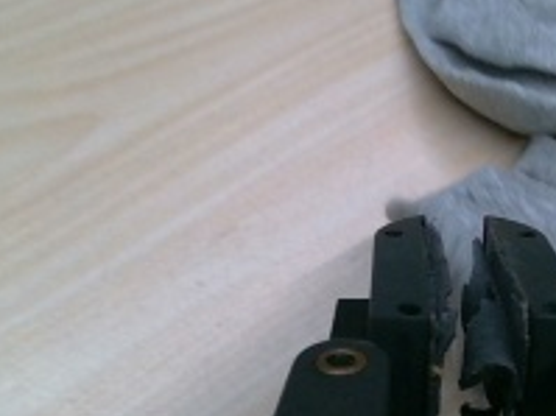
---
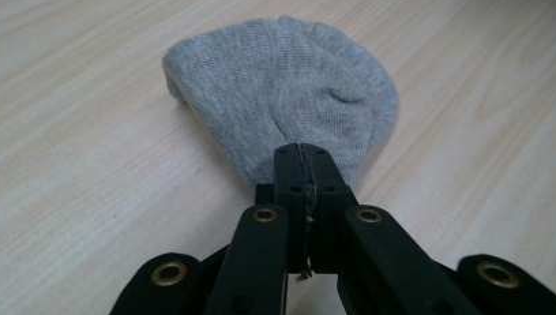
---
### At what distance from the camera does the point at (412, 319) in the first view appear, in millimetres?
72

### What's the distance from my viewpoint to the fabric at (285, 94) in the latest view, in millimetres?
102

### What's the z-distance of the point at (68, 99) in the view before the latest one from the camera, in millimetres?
207

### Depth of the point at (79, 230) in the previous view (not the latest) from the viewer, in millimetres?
178

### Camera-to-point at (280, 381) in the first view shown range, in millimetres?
149

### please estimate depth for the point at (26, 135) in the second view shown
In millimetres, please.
117

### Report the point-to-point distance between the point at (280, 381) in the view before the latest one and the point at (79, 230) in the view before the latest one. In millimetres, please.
71

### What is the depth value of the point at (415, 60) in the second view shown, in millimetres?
150

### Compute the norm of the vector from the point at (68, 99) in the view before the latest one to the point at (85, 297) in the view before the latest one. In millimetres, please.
71

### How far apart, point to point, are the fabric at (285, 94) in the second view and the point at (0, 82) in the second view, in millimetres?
127

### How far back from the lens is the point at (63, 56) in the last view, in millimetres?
135

